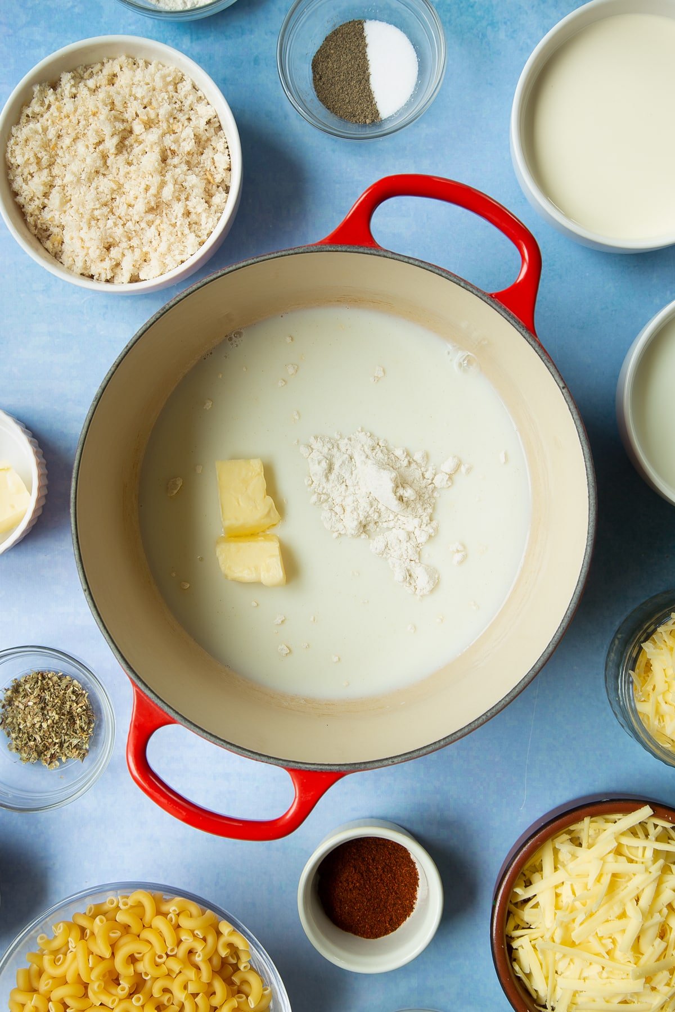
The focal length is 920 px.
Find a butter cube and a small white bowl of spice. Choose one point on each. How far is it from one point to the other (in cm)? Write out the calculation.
Butter cube: at (244, 498), depth ≈ 45.0 cm
Small white bowl of spice: at (370, 898), depth ≈ 47.5 cm
Offset in the image plane ≈ 21.5 cm
Depth offset = 47.5 − 45.0 = 2.5 cm
Total distance = √(offset in the image plane² + depth offset²) = √(21.5² + 2.5²) = 21.6 cm
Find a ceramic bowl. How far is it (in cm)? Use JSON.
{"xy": [387, 944], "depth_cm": 47.1}
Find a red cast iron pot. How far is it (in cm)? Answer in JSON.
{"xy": [254, 706], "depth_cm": 45.2}
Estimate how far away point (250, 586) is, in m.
0.464
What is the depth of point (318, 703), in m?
0.464
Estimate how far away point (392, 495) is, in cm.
44.1
